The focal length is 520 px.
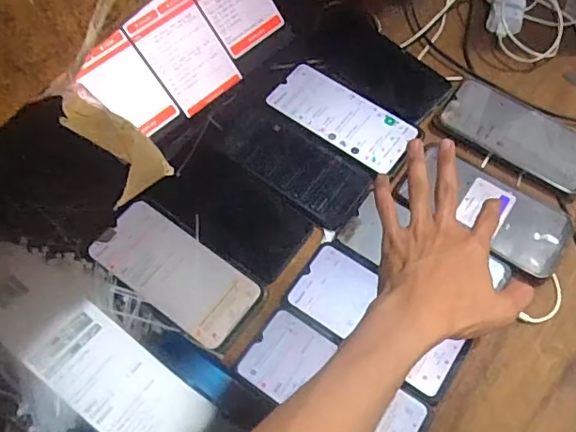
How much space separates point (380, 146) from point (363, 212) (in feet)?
0.26

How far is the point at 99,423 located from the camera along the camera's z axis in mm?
352

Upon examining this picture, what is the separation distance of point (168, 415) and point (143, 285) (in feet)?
0.49

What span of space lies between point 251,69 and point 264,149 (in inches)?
4.19

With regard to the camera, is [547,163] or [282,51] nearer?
[547,163]

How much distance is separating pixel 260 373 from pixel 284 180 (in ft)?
0.63

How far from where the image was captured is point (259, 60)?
1.974 ft

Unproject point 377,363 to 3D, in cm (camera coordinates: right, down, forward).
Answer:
(5.7, 9.4, 33.0)

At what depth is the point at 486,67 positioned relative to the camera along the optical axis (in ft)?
1.98

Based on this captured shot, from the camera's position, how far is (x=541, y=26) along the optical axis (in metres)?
0.61

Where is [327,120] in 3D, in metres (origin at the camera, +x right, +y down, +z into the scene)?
(0.043, -0.103, 0.565)

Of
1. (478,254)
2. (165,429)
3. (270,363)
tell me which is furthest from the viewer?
(270,363)

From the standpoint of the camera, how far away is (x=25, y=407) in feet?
1.30

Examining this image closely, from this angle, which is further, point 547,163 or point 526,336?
point 547,163

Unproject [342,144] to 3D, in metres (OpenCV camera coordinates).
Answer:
(0.058, -0.076, 0.550)

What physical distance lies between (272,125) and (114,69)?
0.534 ft

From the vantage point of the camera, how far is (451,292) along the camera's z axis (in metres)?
0.38

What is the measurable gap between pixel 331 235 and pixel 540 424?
9.78 inches

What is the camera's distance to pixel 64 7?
0.17 meters

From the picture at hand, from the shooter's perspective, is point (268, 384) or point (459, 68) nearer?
point (268, 384)

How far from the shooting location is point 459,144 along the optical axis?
0.55 meters

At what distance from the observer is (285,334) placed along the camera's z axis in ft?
1.53

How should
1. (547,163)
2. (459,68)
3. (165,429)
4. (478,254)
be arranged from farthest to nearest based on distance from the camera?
(459,68) → (547,163) → (478,254) → (165,429)
